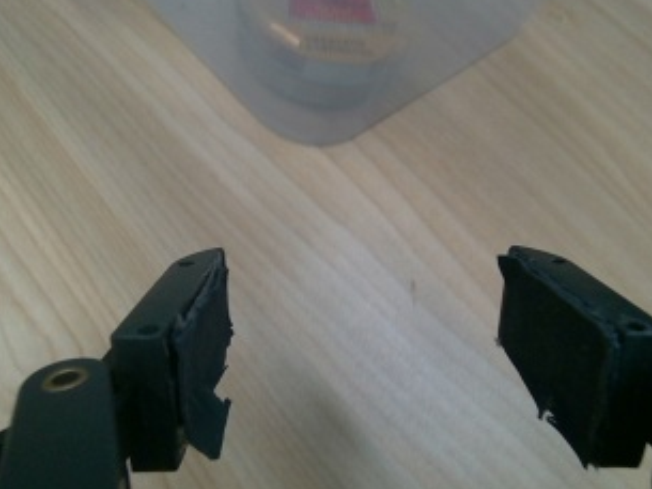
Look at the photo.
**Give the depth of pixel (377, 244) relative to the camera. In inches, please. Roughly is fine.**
roughly 7 inches

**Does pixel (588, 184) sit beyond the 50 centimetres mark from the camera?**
nope

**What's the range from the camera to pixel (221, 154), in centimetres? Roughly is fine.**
roughly 17 centimetres

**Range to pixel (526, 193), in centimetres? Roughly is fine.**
roughly 20 centimetres

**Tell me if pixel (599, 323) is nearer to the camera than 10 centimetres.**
yep

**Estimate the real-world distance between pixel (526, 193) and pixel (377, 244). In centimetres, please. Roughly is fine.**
roughly 8 centimetres

